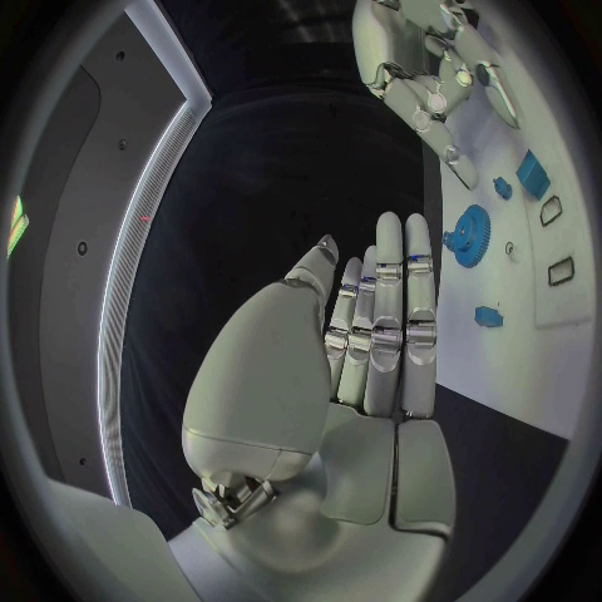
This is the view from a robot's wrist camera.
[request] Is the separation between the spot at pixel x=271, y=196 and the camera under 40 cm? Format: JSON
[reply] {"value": false}
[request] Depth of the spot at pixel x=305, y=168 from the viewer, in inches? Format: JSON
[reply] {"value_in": 25.2}
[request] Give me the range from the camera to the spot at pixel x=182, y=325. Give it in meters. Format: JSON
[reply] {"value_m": 0.708}
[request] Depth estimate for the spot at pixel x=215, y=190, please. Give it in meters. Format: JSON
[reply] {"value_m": 0.757}
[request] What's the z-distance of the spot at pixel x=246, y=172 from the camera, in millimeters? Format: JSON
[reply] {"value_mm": 716}
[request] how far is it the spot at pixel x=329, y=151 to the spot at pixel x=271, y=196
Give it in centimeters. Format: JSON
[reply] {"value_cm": 29.8}
